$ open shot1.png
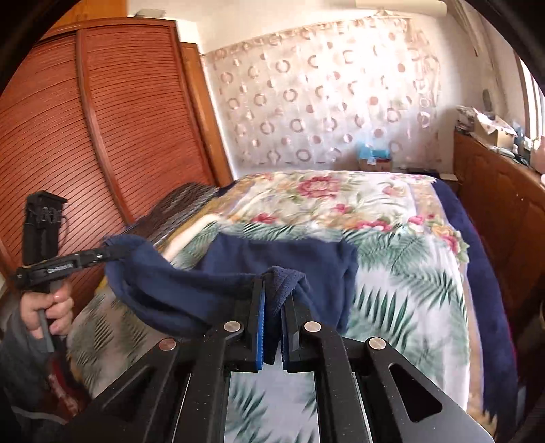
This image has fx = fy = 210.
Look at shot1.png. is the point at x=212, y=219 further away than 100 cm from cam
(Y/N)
N
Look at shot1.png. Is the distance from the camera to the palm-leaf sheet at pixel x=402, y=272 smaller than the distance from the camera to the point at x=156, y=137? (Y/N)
Y
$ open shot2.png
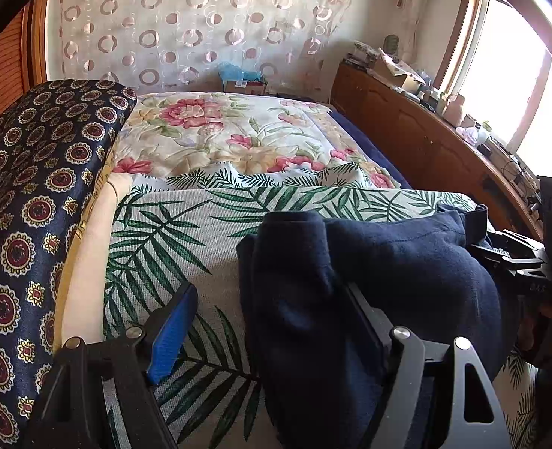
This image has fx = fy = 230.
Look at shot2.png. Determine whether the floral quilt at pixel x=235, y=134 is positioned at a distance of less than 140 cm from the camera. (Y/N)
Y
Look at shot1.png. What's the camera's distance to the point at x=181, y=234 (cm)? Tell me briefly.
Around 40.3 cm.
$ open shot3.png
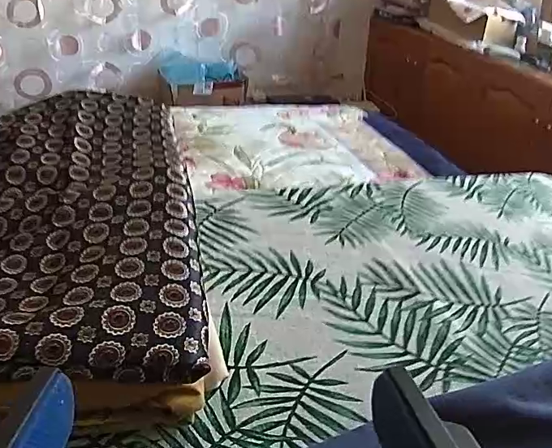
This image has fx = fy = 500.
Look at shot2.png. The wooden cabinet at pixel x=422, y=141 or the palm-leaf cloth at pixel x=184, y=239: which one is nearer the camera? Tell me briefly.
The nearer one is the palm-leaf cloth.
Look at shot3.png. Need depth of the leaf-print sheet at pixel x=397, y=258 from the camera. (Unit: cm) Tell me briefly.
It's about 39.5 cm away.
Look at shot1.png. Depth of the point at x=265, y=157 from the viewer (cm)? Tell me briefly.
I'd estimate 217.6 cm.
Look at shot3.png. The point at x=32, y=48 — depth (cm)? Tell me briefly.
Looks like 175.2 cm.
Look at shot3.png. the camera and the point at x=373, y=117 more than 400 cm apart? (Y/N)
N
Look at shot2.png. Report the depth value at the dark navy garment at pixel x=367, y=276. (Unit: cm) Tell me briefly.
Approximately 11.4 cm.
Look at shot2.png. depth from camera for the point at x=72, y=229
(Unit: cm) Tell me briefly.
It's about 6.8 cm away.
